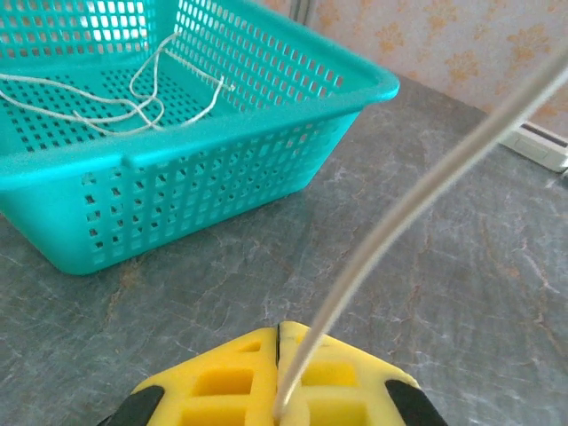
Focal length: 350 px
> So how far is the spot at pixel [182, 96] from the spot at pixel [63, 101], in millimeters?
114 millimeters.
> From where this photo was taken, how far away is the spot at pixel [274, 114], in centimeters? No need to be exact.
17 centimeters.
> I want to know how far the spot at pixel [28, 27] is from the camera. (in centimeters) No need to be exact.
34 centimeters.
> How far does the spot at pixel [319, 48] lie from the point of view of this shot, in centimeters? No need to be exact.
28 centimeters.
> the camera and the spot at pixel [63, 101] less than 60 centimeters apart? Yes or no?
Yes.
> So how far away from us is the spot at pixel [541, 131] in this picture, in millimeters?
453 millimeters.
